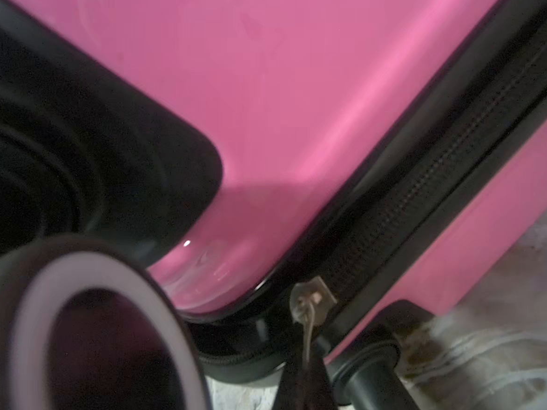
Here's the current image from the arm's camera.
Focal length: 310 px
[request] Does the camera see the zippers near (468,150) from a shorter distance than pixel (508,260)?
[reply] Yes.
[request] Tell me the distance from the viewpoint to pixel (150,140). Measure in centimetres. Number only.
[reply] 6.7
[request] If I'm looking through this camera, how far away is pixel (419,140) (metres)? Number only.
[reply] 0.078
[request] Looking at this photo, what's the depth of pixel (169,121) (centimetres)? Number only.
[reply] 6.5
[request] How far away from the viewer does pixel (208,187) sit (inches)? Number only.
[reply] 3.0
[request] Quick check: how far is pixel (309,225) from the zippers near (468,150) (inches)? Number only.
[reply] 1.9
